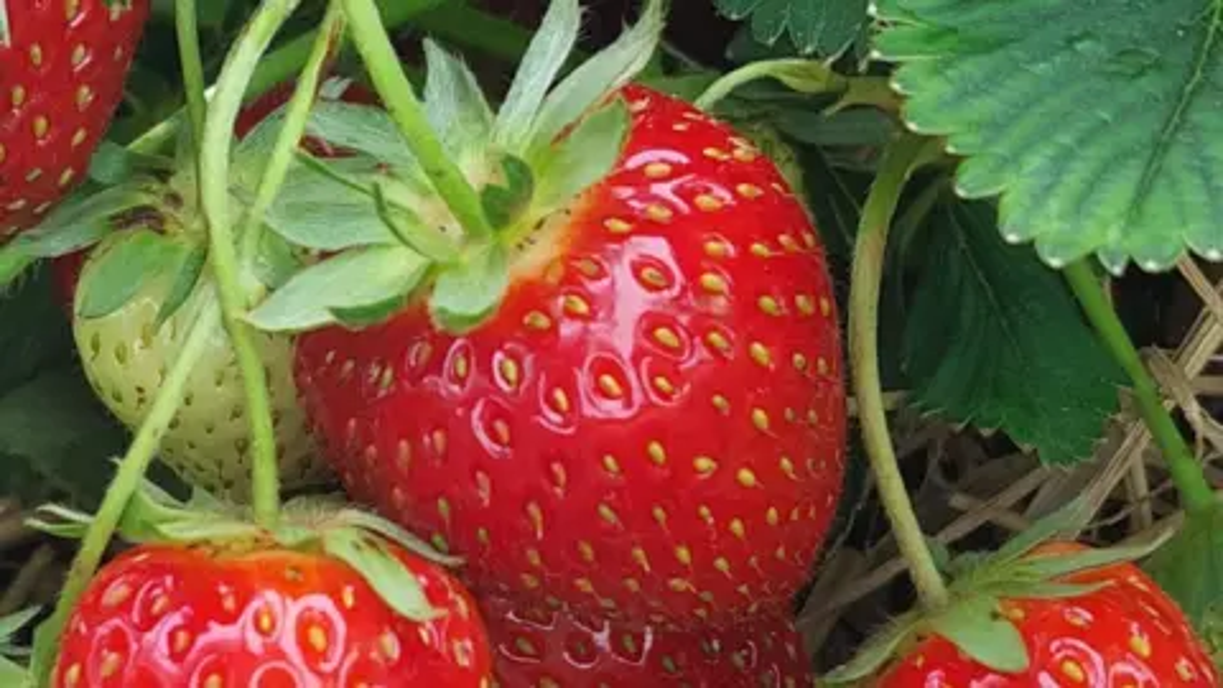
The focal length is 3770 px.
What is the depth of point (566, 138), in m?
0.28
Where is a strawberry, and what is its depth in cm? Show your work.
Location: (217, 378)
Edge pixels: (166, 205), (222, 495)
Size in pixels = √((222 − 166)² + (495 − 205)²) = 295 px
True size ≈ 2.5 cm
Distance from the camera = focal length × true size / size in pixels = 3770 × 2.5 / 295 = 31.9 cm
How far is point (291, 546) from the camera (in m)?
0.27
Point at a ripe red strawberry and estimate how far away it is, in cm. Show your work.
Location: (612, 388)
Edge pixels: (383, 510), (826, 281)
Size in pixels = √((826 − 383)² + (510 − 281)²) = 499 px
True size ≈ 3.8 cm
Distance from the camera = focal length × true size / size in pixels = 3770 × 3.8 / 499 = 28.7 cm
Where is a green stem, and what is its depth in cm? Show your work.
Location: (870, 365)
Edge pixels: (890, 146), (931, 610)
Size in pixels = √((931 − 890)² + (610 − 146)²) = 466 px
True size ≈ 3.8 cm
Distance from the camera = focal length × true size / size in pixels = 3770 × 3.8 / 466 = 30.7 cm
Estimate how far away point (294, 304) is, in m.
0.28
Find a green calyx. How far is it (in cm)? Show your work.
Location: (250, 538)
Edge pixels: (42, 508), (454, 564)
Size in pixels = √((454 − 42)² + (564 − 508)²) = 416 px
True size ≈ 3.0 cm
Distance from the camera = focal length × true size / size in pixels = 3770 × 3.0 / 416 = 27.2 cm
